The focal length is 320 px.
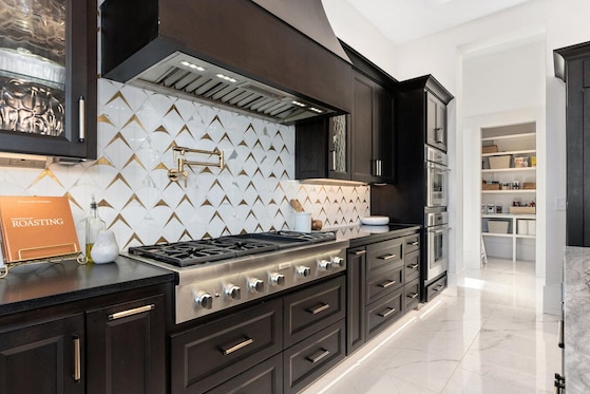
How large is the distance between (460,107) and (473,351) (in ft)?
10.5

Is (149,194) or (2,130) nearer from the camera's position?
(2,130)

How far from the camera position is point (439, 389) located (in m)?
2.03

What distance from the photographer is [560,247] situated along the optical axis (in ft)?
11.0

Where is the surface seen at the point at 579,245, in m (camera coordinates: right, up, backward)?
(2.52, -0.43, -2.81)

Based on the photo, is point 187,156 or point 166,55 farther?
point 187,156

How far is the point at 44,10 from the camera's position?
136 cm

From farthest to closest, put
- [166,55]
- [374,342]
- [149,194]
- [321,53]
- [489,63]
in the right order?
[489,63]
[374,342]
[321,53]
[149,194]
[166,55]

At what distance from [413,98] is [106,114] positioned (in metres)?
3.06

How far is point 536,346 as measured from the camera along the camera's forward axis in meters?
2.59

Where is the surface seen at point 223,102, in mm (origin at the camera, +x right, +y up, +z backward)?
(-479, 625, -2205)

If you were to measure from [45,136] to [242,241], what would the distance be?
44.1 inches

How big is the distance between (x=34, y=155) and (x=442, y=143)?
4.01 metres

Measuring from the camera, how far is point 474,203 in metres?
5.66

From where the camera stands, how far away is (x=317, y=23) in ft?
7.58

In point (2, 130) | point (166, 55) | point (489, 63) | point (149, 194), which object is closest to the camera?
point (2, 130)

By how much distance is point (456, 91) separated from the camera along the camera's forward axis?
170 inches

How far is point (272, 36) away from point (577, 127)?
282 centimetres

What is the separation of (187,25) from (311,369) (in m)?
1.99

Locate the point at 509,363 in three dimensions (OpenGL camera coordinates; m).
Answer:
(1.60, -1.25, -2.34)

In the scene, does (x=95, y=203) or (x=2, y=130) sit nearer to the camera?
(x=2, y=130)

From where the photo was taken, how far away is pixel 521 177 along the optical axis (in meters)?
6.16

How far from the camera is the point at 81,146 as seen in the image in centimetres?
141
